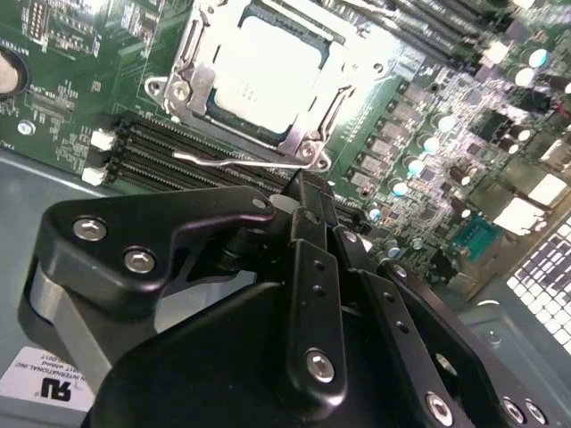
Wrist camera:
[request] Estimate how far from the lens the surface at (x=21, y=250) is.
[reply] 0.143 meters
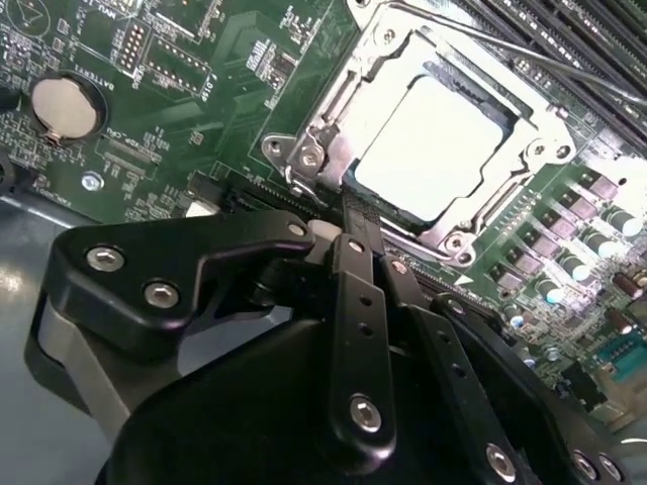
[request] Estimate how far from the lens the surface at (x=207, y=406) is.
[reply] 0.062 meters
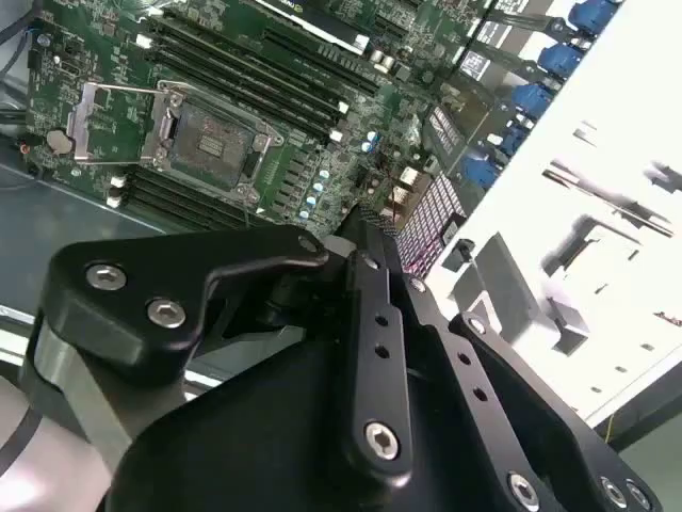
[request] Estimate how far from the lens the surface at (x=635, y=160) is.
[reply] 0.349 meters
